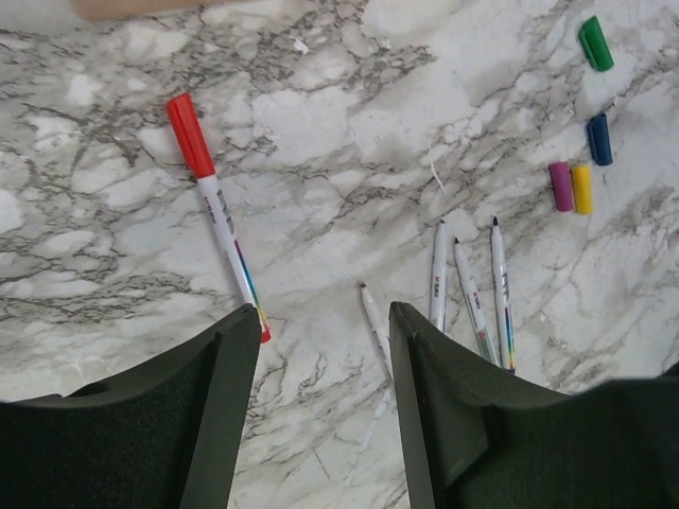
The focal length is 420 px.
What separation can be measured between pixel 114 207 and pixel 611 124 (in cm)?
38.1

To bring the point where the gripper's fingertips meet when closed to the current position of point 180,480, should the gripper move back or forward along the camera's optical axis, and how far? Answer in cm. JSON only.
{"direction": "back", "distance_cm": 7.4}

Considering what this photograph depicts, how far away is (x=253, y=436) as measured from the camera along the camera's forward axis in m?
0.263

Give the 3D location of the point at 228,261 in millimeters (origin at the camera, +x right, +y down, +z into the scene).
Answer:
(-65, 1, 234)

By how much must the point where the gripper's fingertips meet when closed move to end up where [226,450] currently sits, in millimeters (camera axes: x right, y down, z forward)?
(-22, 30, -45)

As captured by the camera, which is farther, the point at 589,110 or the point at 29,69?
the point at 589,110

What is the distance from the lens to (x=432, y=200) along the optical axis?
0.286m

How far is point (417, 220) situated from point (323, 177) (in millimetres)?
75

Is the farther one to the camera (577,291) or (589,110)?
(577,291)

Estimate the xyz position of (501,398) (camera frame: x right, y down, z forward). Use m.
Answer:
(0.025, 0.022, 0.065)

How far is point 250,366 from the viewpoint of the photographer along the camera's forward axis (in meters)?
0.130

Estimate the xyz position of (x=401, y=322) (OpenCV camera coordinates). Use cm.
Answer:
(1.7, 1.8, 12.0)

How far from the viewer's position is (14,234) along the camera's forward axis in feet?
0.627

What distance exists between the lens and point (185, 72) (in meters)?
0.208

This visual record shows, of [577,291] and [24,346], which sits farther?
[577,291]

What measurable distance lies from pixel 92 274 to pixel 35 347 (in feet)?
0.146

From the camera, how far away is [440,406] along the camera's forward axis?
74 mm

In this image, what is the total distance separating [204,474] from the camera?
8.7 centimetres

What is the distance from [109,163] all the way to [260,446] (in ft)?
0.622

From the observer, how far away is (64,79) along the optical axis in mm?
188

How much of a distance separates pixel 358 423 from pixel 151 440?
9.93 inches

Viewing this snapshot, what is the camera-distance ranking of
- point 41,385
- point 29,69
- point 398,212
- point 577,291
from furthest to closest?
point 577,291, point 398,212, point 41,385, point 29,69

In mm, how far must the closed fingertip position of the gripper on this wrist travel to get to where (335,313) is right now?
123

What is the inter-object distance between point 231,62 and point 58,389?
0.192 metres

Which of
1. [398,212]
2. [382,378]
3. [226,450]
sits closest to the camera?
[226,450]

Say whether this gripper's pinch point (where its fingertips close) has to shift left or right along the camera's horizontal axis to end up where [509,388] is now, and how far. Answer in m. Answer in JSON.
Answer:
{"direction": "right", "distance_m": 0.036}

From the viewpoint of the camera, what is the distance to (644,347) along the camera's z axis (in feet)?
1.433
